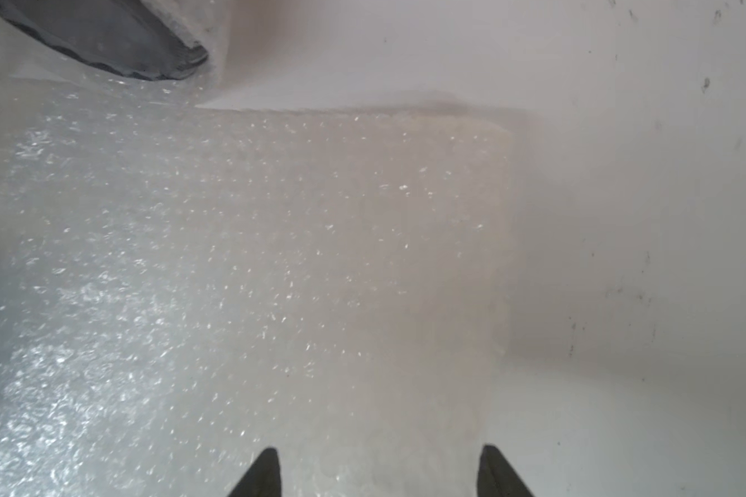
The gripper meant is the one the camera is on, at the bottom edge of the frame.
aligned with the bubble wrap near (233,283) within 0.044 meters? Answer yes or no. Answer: no
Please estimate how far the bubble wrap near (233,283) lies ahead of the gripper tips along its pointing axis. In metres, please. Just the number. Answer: 0.118
